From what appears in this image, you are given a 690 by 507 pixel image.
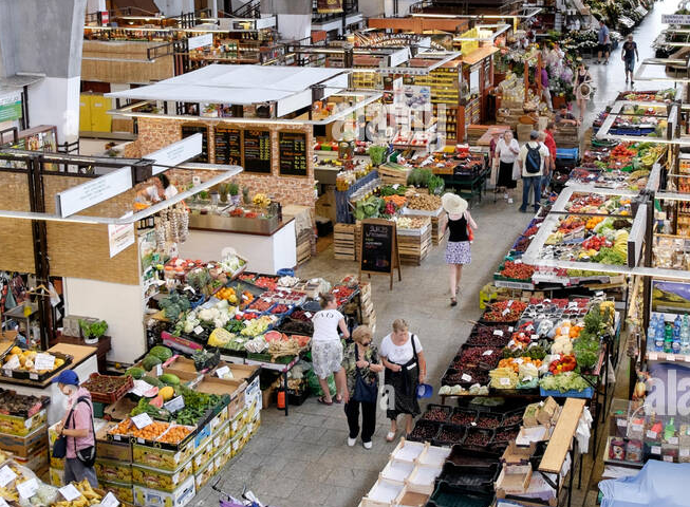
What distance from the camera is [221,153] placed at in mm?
13668

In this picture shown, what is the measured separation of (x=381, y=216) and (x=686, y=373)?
6072 mm

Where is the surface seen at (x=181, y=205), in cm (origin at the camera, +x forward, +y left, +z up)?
(1230, 189, 56)

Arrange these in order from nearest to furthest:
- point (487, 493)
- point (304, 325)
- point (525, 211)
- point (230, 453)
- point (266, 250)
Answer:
1. point (487, 493)
2. point (230, 453)
3. point (304, 325)
4. point (266, 250)
5. point (525, 211)

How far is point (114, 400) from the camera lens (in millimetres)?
8612

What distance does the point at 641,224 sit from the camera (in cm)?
781

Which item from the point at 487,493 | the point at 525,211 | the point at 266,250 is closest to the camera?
the point at 487,493

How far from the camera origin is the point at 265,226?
12.0 m

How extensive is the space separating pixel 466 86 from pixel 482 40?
4.82ft

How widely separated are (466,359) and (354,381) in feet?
4.38

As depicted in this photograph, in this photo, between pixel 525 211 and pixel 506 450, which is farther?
pixel 525 211

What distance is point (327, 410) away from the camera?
376 inches

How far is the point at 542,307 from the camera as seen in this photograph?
10.3m

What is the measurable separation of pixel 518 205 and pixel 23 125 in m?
7.26

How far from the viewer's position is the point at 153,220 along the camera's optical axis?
12.0m

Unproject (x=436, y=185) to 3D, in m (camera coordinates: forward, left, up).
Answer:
(14.55, -1.28, 0.94)

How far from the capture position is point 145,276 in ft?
33.9

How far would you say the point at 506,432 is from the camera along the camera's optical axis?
316 inches

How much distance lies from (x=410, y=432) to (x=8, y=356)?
349 cm

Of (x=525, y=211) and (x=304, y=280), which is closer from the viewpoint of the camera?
(x=304, y=280)

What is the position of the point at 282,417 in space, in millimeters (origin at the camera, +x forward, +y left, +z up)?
(9417, 541, -1433)

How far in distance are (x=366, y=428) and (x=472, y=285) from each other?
410 cm

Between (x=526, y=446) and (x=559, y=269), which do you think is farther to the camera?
(x=559, y=269)
